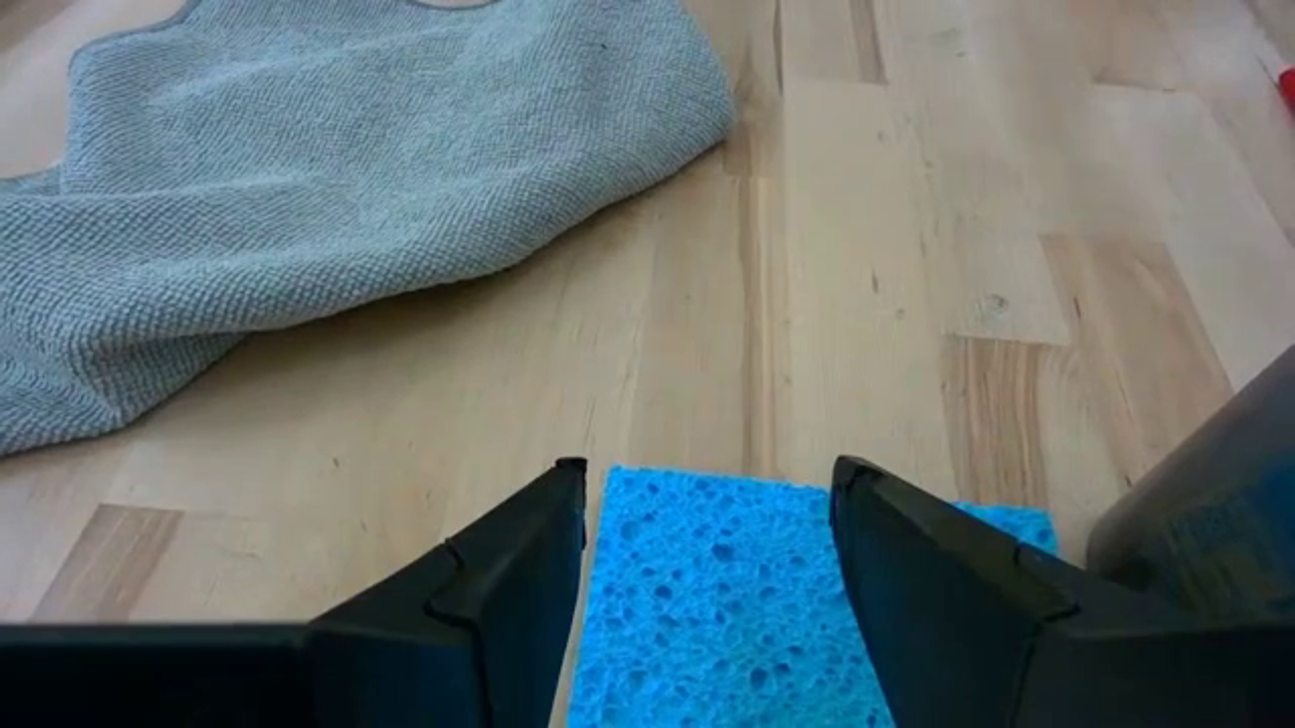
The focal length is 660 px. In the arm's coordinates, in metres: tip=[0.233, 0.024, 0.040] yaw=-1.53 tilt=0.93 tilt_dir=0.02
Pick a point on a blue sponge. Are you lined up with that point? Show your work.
Blue sponge: pixel (780, 595)
Spot straight below the gripper: (696, 562)
Error right in the picture ~ 0.018 m
Error up in the picture ~ -0.007 m
Picture right, in the arm's axes = (cos(yaw), sin(yaw)) = (cos(-1.53), sin(-1.53)) = (0.041, -0.999)
Picture up, in the arm's axes = (-sin(yaw), cos(yaw)) = (0.999, 0.041)
Move = error right * picture right + error up * picture up = 0.018 * (0.041, -0.999) + (-0.007) * (0.999, 0.041) = (-0.006, -0.018) m
New position = tip + move = (0.233, 0.024) + (-0.006, -0.018) = (0.227, 0.006) m
Distance to move = sqrt((-0.006)**2 + (-0.018)**2) = 0.019 m
Lined up (within 0.02 m)? 0.019 < 0.02, so yes
